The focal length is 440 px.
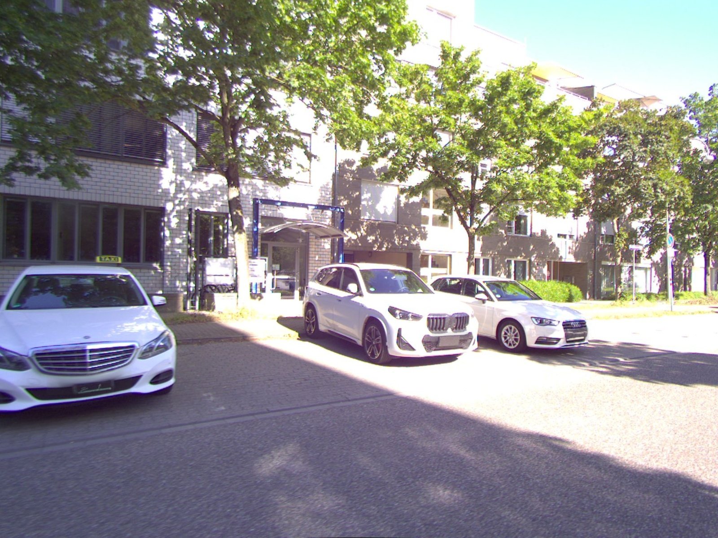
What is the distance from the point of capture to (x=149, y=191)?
15.5 meters

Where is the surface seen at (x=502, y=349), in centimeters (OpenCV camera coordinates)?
(280, 151, 862)

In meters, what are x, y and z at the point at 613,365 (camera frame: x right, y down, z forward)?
(4.25, 1.55, 7.33)

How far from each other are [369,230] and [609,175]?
41.3ft

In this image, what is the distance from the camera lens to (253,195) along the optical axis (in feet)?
52.2

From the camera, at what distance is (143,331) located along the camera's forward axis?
4.85 meters

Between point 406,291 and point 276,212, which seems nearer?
point 406,291

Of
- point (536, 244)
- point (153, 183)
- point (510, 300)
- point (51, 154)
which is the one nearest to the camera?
point (51, 154)

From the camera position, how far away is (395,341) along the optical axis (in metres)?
6.92

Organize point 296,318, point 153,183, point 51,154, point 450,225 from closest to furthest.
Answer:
point 51,154, point 296,318, point 153,183, point 450,225

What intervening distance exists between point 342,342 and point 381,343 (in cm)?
191

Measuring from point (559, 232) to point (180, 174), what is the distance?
2382 cm

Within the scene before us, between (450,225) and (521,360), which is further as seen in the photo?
(450,225)

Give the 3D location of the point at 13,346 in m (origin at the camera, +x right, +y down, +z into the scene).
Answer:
(-3.20, 0.69, 4.11)

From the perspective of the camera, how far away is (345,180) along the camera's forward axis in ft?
63.9

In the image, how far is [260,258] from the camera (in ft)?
48.3

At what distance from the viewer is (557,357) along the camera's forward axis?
26.3 ft

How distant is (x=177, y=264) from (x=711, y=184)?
83.1 feet

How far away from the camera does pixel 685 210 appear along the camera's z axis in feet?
77.6

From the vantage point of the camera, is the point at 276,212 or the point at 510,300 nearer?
the point at 510,300

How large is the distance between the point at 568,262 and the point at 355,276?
25544mm

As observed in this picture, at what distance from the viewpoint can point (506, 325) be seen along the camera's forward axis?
28.6 feet

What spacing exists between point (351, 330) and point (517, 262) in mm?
20361
